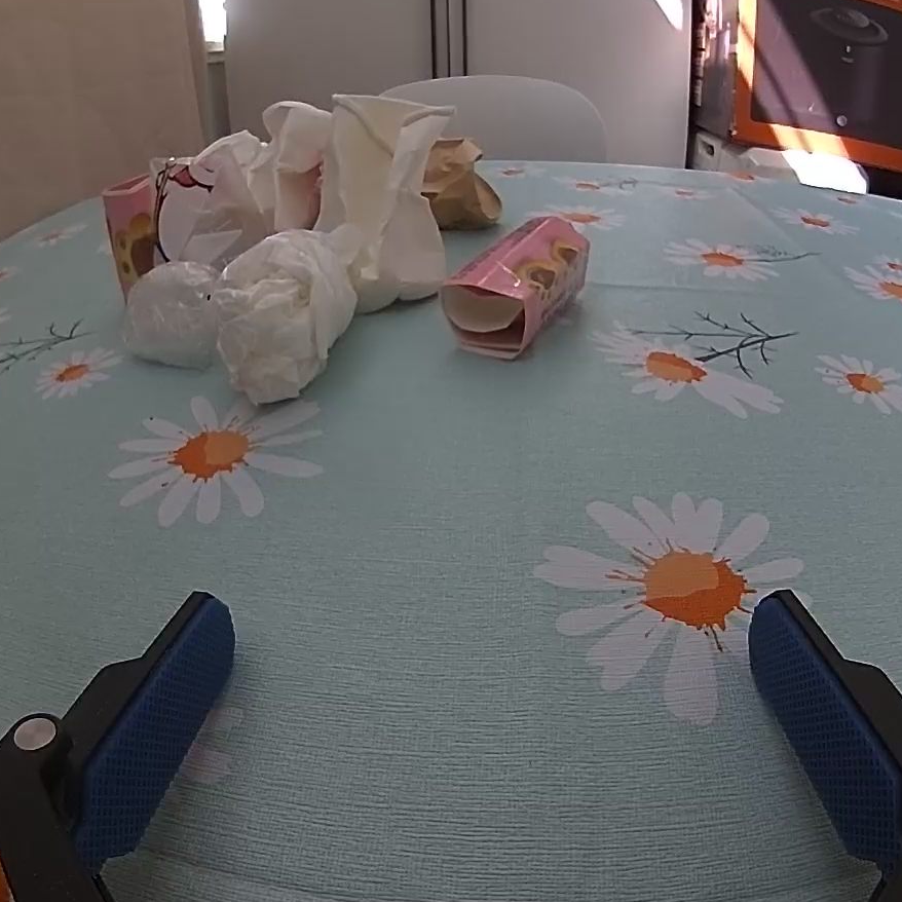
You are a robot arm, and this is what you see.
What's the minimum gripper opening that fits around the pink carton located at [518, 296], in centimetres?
Around 3.5 cm
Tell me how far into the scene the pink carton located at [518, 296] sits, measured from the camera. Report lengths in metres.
Around 0.201 m
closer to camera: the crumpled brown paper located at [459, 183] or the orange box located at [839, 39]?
The crumpled brown paper
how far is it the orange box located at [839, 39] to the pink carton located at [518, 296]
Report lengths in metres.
Around 1.063 m
